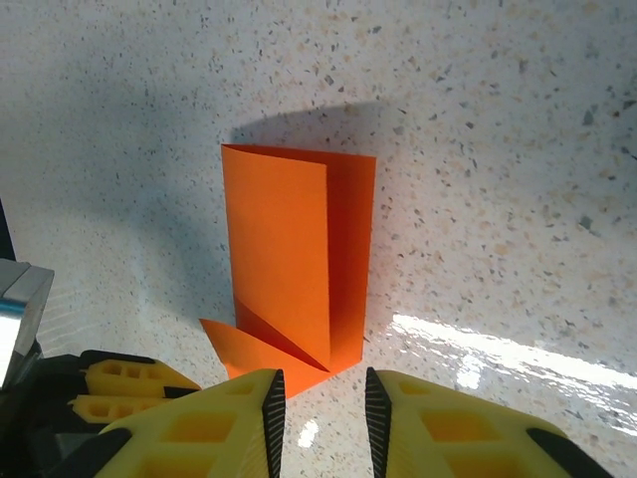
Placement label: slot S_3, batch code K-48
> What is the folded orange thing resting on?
It is resting on a pale speckled surface.
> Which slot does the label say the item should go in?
Slot S_3.
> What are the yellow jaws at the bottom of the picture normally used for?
Gripping and picking up objects.
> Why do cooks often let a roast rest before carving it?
Resting helps the meat hold on to its juices when it is cut.
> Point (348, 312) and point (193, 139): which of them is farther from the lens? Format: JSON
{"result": "point (193, 139)"}
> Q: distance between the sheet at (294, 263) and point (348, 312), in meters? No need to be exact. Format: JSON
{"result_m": 0.03}
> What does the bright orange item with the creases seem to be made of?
It seems to be made of paper.
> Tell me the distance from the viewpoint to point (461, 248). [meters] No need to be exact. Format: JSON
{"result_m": 0.15}
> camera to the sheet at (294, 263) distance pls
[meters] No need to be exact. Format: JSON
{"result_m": 0.17}
